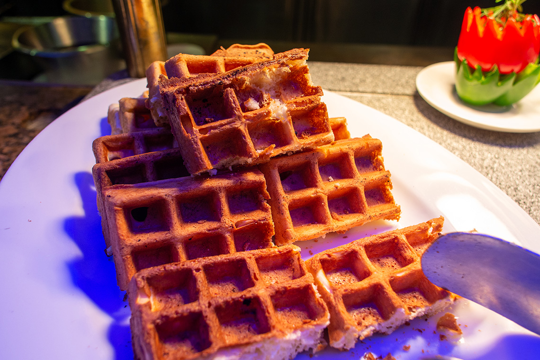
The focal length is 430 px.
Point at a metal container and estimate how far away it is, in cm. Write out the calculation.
Location: (72, 49)
Endpoints: (12, 43), (120, 53)
Apparent span = √((120 - 12)² + (53 - 43)²) = 108 px
Actual span ≈ 16.0 cm
Depth = focal length · actual span / apparent span = 430 · 16.0 / 108 = 63.7 cm
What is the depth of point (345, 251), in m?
0.316
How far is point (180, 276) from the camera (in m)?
0.290
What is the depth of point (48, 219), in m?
0.348
